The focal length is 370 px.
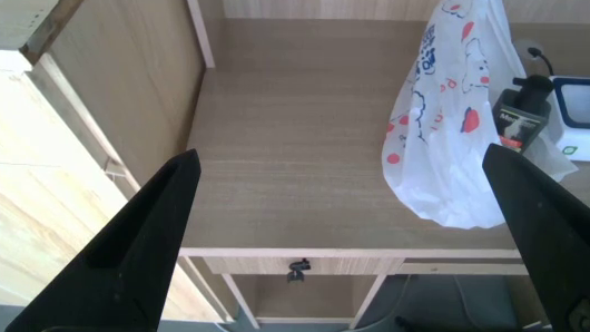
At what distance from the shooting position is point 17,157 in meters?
0.389

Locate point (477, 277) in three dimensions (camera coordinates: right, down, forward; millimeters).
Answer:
(573, 354, 1160)

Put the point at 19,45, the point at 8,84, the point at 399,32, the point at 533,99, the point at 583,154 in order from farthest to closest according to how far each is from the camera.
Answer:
the point at 399,32
the point at 583,154
the point at 533,99
the point at 8,84
the point at 19,45

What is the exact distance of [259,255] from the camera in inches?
18.35

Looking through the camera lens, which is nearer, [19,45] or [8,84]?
[19,45]

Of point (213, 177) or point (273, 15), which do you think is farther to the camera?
point (273, 15)

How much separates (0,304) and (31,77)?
110.2 centimetres

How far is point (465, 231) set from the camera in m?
0.468

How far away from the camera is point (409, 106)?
1.735ft

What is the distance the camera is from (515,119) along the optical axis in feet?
1.550

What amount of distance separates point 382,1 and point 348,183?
15.11 inches

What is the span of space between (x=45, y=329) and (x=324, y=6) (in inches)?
28.39

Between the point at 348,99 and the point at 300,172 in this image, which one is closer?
the point at 300,172

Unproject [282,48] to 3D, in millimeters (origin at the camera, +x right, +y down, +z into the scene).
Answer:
(-24, -211, 679)

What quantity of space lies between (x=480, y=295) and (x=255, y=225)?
3.118 ft

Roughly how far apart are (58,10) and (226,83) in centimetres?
32.8

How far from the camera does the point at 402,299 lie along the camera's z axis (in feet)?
3.664

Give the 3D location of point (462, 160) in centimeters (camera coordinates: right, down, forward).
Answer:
(18.5, -0.5, 41.2)

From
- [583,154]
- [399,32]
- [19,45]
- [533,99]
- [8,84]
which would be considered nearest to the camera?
[19,45]

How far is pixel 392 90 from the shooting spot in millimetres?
620

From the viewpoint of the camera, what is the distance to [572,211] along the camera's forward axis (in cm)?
9.0

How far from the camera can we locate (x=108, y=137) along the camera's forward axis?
1.261ft

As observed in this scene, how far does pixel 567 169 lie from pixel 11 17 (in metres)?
0.609
